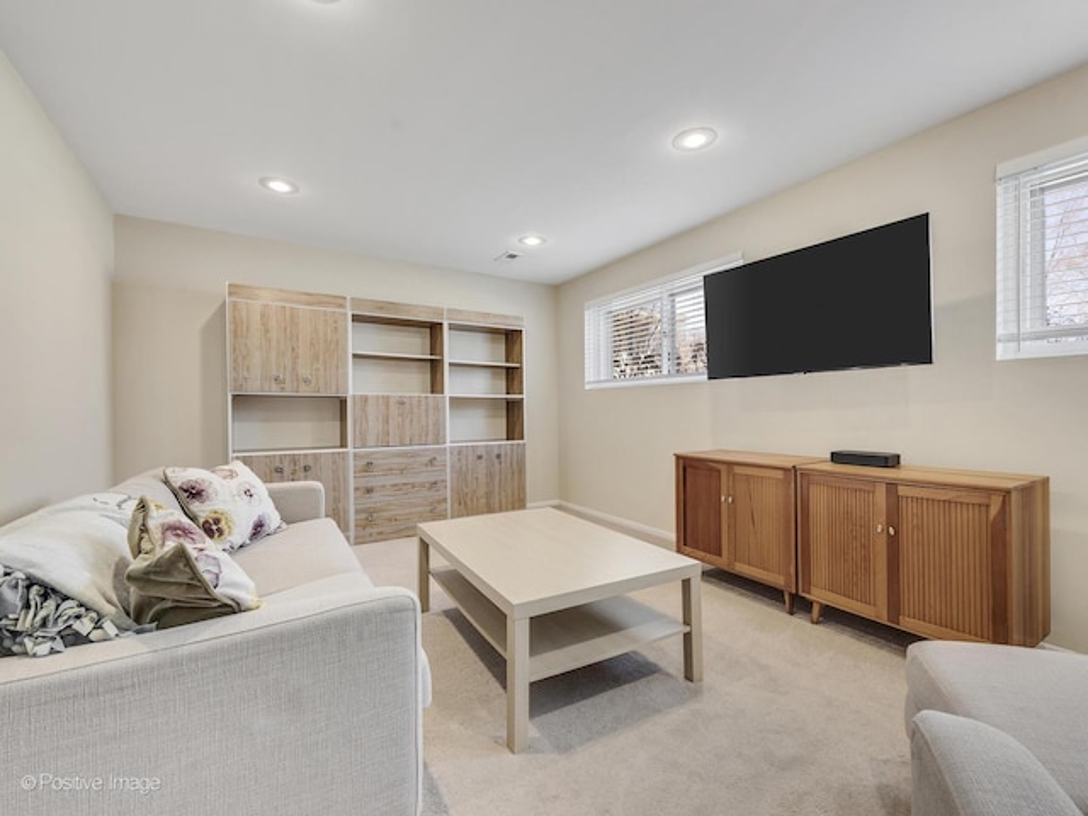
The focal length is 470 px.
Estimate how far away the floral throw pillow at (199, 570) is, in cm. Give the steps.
Opposite edges: (125, 589), (257, 589)
Physical span ≈ 25.8 cm
Apparent span = 257 - 125 = 132 px
Distance from the camera = focal length * physical span / apparent span = 470 * 25.8 / 132 = 91.9 cm
